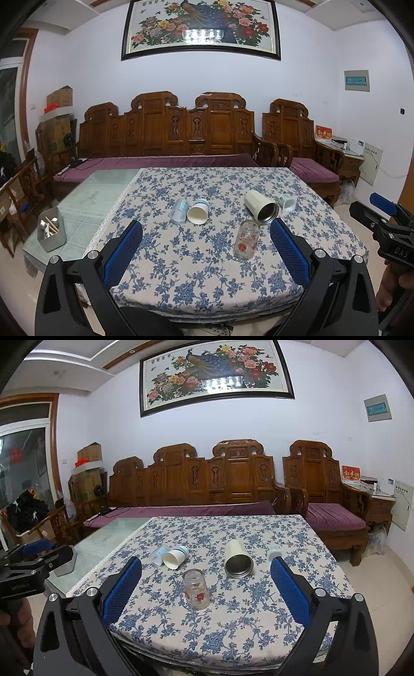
Estimate the camera's range to the small white cup located at 275,551. 48.8 cm
Estimate the distance between the camera and the blue floral tablecloth located at 233,624. 31.3 cm
Would you say the point at 139,472 sits under 400 cm away from the camera? Return a boolean. true
Which is closer: the point at 276,446, the white paper cup located at 175,557? the white paper cup located at 175,557
Depth estimate for the point at 311,457, please. 130.4 cm
Which one is closer to the lens, the point at 134,614 or the point at 184,538, in this image? the point at 134,614
Which lies at a shorter distance from the camera: the point at 147,396 or the point at 174,530? the point at 174,530
